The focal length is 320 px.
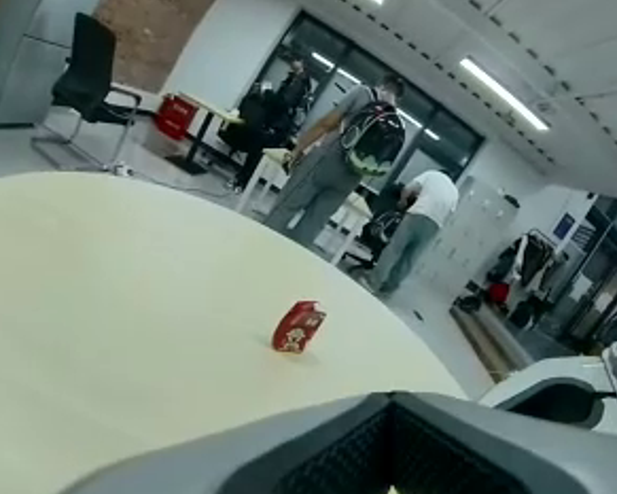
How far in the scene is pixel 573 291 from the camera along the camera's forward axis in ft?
15.32

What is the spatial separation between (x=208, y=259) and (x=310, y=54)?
481.4 cm

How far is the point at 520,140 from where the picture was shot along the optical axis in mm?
4064

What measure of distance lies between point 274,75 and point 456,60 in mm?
2662

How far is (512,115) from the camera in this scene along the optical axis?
369.8 cm

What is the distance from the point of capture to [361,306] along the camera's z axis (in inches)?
32.50

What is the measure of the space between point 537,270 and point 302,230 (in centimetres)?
437.5

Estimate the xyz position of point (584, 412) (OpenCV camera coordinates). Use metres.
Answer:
(0.172, 0.113, 0.146)

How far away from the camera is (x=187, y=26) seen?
3.99m

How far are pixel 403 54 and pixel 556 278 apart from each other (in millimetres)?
4535

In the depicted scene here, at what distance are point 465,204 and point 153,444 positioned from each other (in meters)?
4.65

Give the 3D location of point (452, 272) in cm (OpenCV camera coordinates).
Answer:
(215.0, 39.9, 445.4)

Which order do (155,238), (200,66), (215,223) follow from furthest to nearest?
(200,66), (215,223), (155,238)

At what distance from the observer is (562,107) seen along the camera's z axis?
2323mm

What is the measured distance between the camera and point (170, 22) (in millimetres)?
3622

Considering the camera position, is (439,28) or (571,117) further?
(439,28)

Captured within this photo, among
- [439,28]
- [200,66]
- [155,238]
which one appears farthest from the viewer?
[200,66]

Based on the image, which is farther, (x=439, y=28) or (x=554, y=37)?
(x=439, y=28)

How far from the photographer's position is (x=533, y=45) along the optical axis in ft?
6.90

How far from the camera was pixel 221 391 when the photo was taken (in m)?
0.37

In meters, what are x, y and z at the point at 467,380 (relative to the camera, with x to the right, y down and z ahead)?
(1.357, 1.209, 2.465)

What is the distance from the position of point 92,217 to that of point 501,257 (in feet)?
17.84

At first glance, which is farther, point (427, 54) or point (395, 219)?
point (427, 54)
